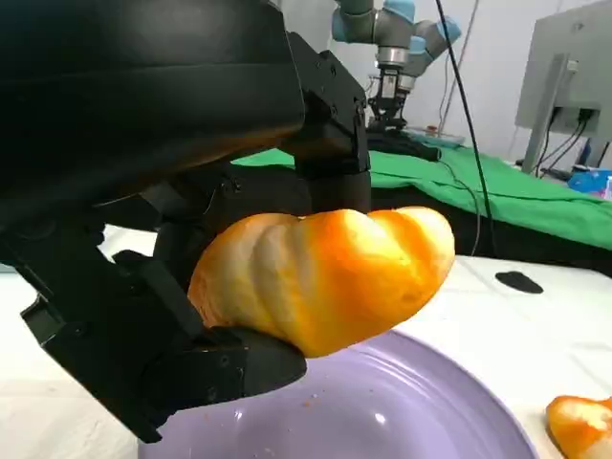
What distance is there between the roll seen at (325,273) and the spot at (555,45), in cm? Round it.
125 cm
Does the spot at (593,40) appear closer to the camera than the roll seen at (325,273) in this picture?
Nope
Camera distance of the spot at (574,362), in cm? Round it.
32 cm
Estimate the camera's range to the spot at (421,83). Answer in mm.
1560 mm
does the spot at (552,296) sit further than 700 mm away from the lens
Nope
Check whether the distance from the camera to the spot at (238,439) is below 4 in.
Nope
